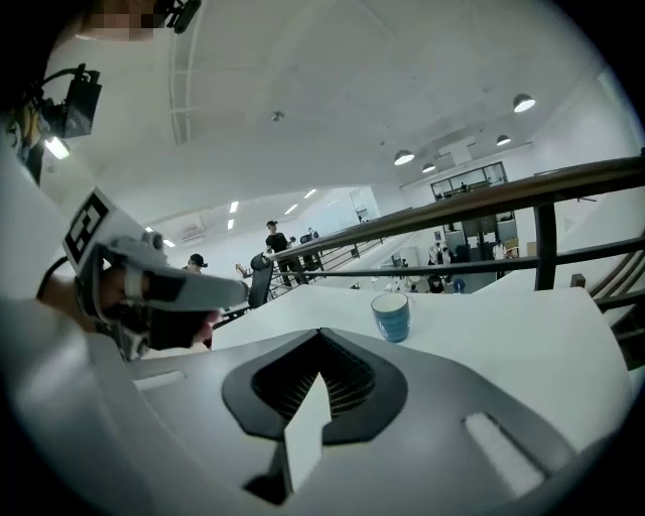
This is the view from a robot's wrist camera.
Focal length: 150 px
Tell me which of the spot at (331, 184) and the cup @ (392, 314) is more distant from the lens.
The spot at (331, 184), it's more distant.
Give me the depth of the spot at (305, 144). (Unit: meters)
The spot at (305, 144) sits about 2.723m away.
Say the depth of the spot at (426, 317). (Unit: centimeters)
It's roughly 32.2cm from the lens.
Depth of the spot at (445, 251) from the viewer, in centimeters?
The depth is 531.3cm.
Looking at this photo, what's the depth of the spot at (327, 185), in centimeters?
It's 347.7cm away.
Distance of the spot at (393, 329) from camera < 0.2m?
No.
